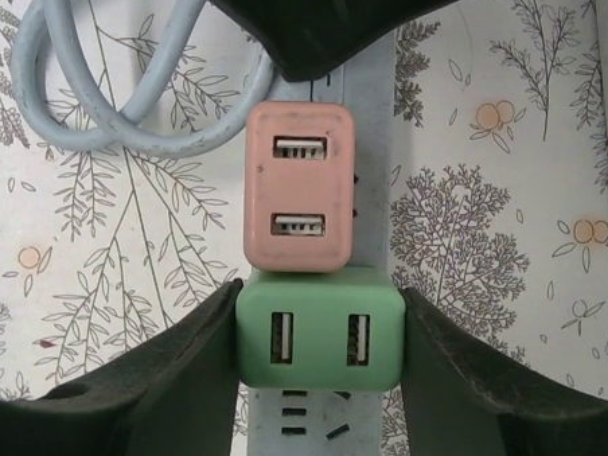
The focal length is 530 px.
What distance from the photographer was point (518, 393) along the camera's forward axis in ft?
0.24

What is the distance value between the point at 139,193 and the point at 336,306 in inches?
4.02

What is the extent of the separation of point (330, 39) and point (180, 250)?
0.10m

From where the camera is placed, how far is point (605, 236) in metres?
0.21

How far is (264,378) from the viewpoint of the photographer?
0.394 feet

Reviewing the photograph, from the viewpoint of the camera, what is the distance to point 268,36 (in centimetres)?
13.3

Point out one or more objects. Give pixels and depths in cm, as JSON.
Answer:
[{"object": "green plug", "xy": [322, 336], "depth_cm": 12.0}, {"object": "grey socket strip", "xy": [304, 453], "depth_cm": 16.6}, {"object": "pink plug", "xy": [297, 187], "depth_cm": 11.7}]

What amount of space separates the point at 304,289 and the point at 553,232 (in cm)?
13.5

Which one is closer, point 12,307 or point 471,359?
point 471,359

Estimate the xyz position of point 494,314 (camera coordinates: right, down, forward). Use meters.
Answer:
(0.076, 0.034, 0.207)

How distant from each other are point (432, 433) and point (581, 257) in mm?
147

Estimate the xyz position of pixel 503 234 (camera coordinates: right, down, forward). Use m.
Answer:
(0.079, 0.003, 0.206)

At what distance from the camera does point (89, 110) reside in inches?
6.81

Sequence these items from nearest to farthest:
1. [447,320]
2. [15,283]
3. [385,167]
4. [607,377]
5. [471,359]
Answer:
[471,359] < [447,320] < [385,167] < [15,283] < [607,377]

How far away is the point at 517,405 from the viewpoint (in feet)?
0.22

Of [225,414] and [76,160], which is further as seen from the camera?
[76,160]

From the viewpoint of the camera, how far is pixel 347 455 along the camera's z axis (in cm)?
16.8

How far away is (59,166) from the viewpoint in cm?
18.8
